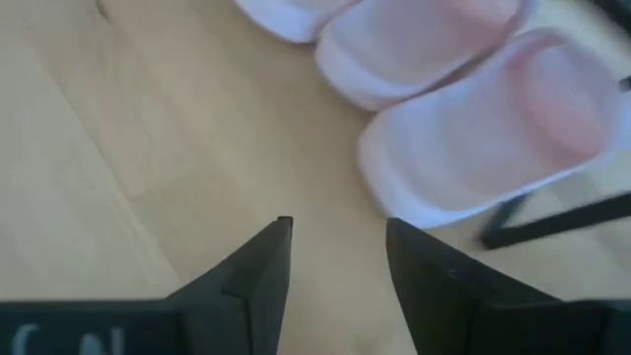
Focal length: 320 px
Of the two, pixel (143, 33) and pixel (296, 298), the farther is pixel (143, 33).
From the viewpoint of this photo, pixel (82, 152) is 6.4 inches away.
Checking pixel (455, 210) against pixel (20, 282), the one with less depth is pixel (20, 282).
